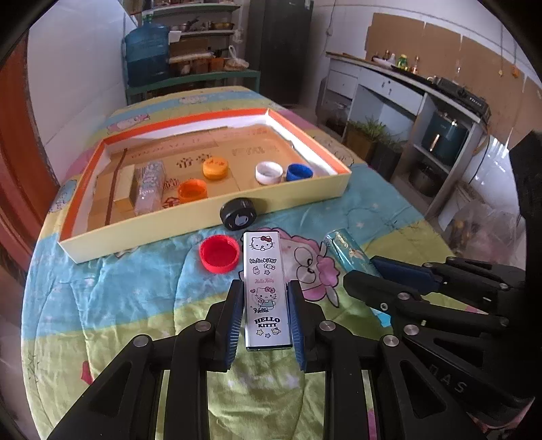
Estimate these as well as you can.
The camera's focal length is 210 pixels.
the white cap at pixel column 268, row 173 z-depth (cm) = 23
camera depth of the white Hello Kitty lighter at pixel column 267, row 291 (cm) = 12
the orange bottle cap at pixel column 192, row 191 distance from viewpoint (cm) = 20
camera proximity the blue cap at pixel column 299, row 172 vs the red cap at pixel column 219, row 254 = red cap
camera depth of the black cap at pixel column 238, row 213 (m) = 0.17
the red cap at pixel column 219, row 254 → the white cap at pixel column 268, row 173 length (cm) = 12
